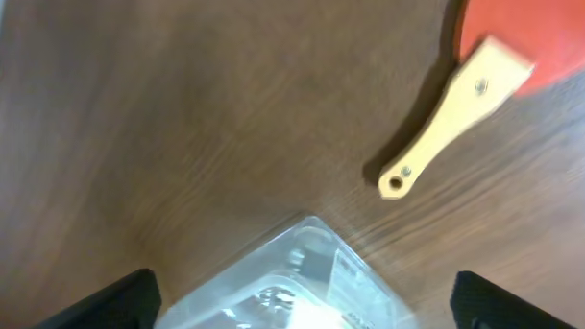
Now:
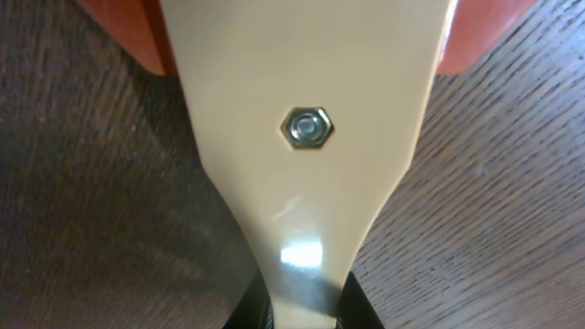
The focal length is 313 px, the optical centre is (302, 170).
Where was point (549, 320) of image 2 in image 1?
[519, 209]
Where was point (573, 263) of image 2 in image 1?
[527, 164]
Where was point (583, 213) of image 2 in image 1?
[527, 132]
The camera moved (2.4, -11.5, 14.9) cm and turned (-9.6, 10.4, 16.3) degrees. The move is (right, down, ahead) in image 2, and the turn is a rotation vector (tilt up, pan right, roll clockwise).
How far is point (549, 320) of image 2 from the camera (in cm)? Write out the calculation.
Same point in image 1: (519, 209)
Lens distortion: small
Corrected for the turn = (519, 209) rotated by (9.6, -10.4, -16.3) degrees = (440, 106)
Shift in y = 106 − 320 = -214 px
Pixels from centre = 106 − 170 = -64 px
Depth = (focal length × move down − pixels from centre × move ahead) / shift = (313 × (-11.5) − (-64) × 14.9) / (-214) = (-3599.5 − (-953.6)) / (-214) = -2645.9 / (-214) = 12.4 cm
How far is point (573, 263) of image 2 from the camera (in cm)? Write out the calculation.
Same point in image 1: (527, 164)
Lens distortion: small
Corrected for the turn = (527, 164) rotated by (9.6, -10.4, -16.3) degrees = (439, 63)
Shift in y = 63 − 263 = -200 px
Pixels from centre = 63 − 170 = -107 px
Depth = (focal length × move down − pixels from centre × move ahead) / shift = (313 × (-11.5) − (-107) × 14.9) / (-200) = (-3599.5 − (-1594.3)) / (-200) = -2005.2 / (-200) = 10.0 cm
